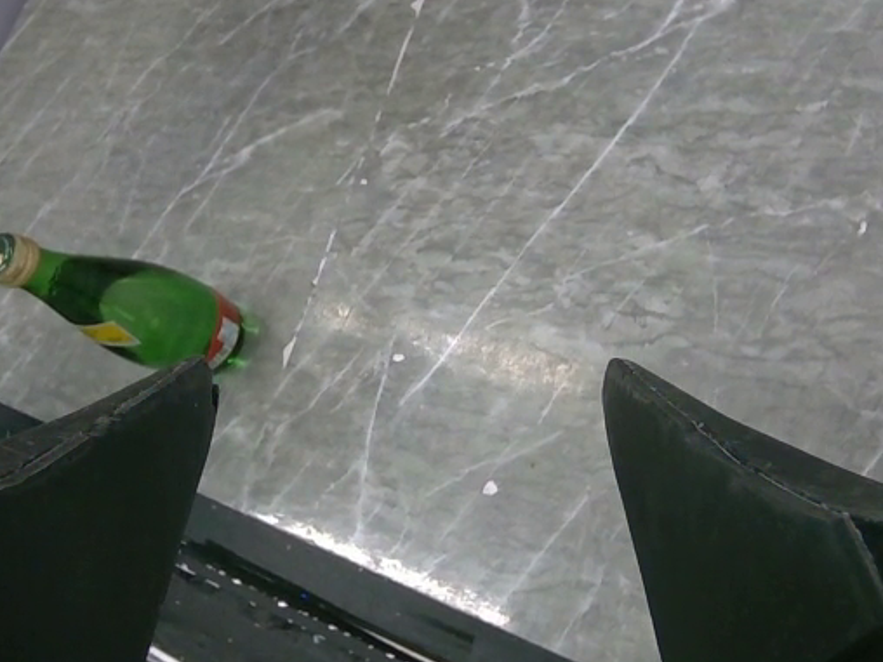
[INFO] the bottle at column 145, row 311 horizontal side vs hand: left
[INFO] TCP to the bottle at column 145, row 311 along tool axis: 18 cm
